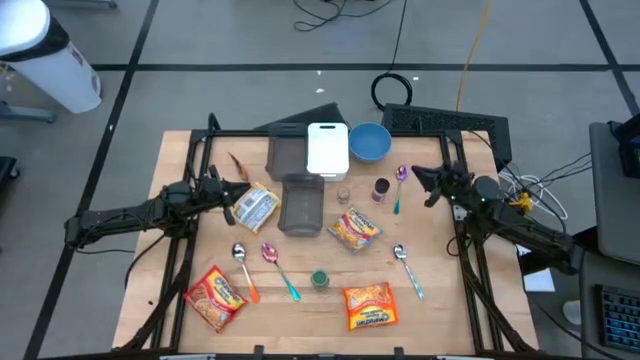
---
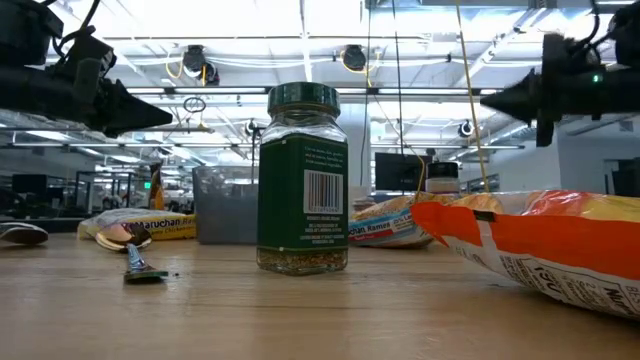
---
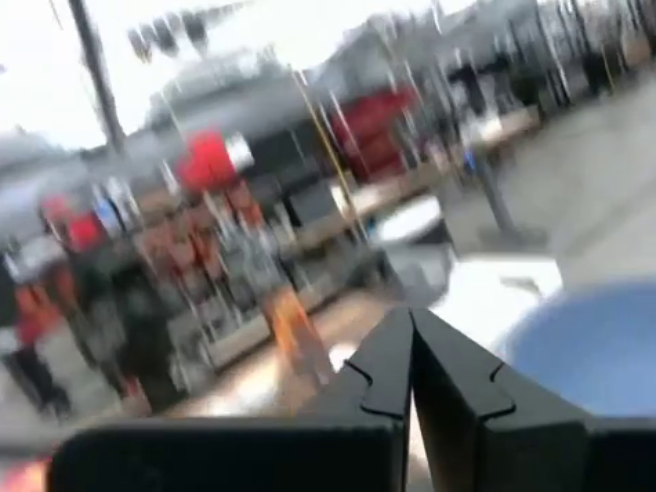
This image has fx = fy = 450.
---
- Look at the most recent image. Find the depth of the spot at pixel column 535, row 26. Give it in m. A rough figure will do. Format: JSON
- {"value_m": 4.7}
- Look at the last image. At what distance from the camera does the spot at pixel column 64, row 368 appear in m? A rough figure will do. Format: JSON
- {"value_m": 2.6}
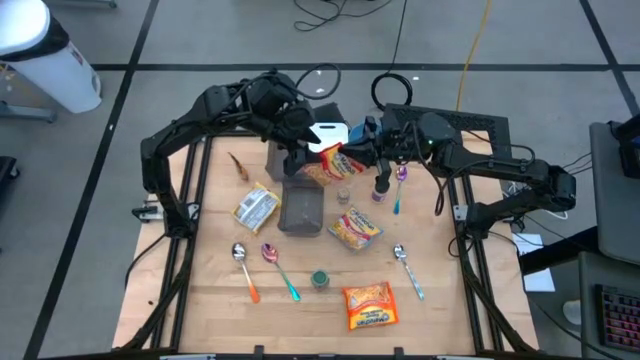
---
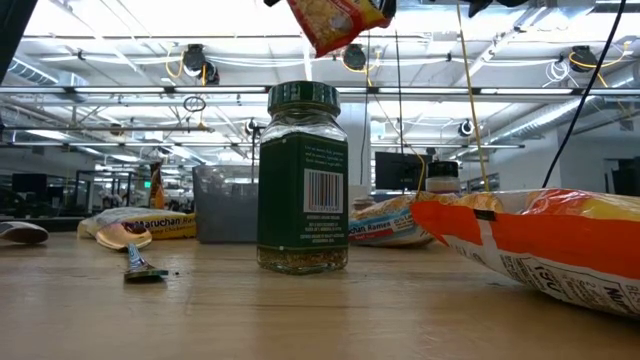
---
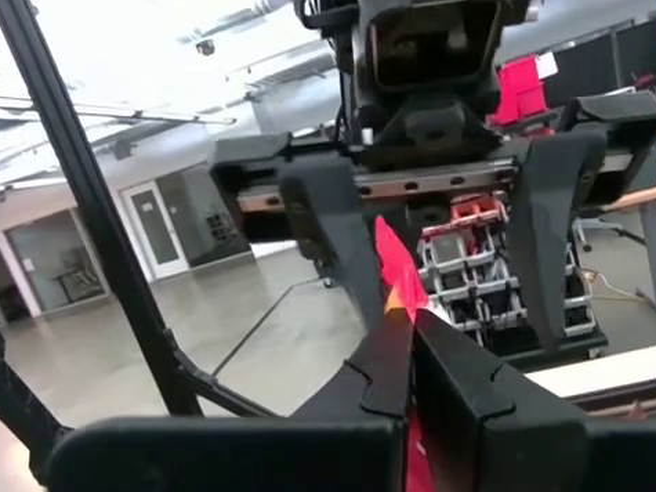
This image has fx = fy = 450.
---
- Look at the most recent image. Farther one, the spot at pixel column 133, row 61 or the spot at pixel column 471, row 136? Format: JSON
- {"value": "spot at pixel column 133, row 61"}
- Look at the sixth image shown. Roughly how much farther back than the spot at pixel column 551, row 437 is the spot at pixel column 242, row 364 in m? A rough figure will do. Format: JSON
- {"value_m": 3.5}
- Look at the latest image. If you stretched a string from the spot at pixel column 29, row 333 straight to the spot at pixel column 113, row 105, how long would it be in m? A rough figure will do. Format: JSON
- {"value_m": 2.9}
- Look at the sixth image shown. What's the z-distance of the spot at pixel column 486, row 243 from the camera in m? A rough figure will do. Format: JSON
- {"value_m": 2.2}
